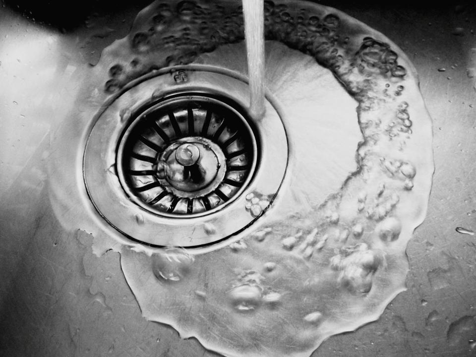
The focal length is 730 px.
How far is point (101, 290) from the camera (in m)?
0.360
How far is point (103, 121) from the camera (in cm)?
40.0
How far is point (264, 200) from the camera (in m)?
0.375
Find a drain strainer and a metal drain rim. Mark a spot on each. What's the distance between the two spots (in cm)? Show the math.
Drain strainer: pixel (184, 158), depth: about 38.7 cm
Metal drain rim: pixel (194, 225), depth: about 37.1 cm
Gap in the image plane: about 3.5 cm
Depth gap = 38.7 - 37.1 = 1.6 cm
Straight-line distance = sqrt(gap in the image plane^2 + depth gap^2) = sqrt(3.5^2 + 1.6^2) = 3.8 cm
